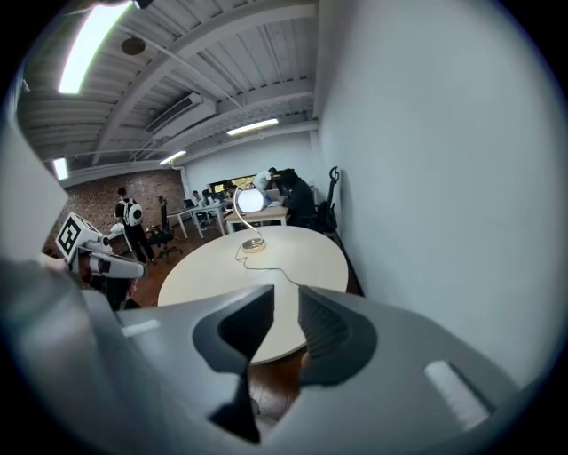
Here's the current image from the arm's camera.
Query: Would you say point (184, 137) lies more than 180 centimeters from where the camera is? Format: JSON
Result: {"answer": true}
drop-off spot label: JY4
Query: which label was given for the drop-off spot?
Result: the drop-off spot is labelled JY4.
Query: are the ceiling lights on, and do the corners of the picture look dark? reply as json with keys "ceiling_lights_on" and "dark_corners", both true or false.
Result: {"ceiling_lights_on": true, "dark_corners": true}
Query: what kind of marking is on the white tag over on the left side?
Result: it has a black and white square marker pattern, a bit like a qr code.
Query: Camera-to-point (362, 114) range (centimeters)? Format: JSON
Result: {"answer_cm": 75}
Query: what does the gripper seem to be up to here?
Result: probably reaching toward the table lamp
